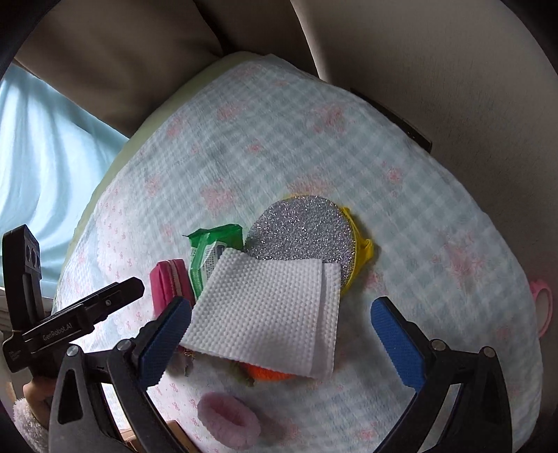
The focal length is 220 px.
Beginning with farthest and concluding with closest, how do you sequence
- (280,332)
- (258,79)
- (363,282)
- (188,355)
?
(258,79) > (188,355) > (363,282) > (280,332)

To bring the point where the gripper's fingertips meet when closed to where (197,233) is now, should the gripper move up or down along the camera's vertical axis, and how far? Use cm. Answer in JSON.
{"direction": "up", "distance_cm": 4.2}

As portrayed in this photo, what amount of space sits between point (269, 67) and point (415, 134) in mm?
324

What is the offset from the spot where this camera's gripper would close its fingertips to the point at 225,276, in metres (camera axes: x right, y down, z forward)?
(-0.046, -0.005, 0.043)

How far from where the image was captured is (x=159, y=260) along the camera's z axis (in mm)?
275

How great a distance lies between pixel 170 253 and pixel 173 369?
0.171 meters

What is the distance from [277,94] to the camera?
256mm

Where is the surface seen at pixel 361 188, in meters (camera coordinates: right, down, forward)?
(0.079, -0.049, 0.194)

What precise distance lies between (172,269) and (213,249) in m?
0.061

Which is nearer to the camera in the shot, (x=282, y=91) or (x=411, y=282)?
(x=411, y=282)

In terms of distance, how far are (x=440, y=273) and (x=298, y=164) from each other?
183 mm

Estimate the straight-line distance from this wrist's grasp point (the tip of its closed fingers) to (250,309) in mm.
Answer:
39

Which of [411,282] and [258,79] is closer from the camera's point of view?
[411,282]

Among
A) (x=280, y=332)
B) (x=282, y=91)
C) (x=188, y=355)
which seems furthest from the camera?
(x=282, y=91)

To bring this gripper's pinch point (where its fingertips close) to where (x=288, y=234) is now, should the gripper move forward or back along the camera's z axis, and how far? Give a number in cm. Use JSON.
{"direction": "forward", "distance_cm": 6.6}

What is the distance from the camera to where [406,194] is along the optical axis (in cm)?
17.4

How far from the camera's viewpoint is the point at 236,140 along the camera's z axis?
0.865 ft

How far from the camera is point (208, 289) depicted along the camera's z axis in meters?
0.163

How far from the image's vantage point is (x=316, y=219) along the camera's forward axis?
7.38 inches

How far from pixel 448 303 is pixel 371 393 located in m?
0.111

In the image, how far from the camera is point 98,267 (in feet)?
1.141

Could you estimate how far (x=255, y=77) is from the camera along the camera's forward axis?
28.2cm

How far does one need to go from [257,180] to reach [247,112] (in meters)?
0.122

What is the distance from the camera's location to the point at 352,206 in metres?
0.194

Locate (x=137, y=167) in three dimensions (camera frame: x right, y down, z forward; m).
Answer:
(-0.290, -0.146, 0.347)

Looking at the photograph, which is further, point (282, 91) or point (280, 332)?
point (282, 91)

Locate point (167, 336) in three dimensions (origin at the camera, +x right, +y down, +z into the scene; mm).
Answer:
(-52, 46, 82)
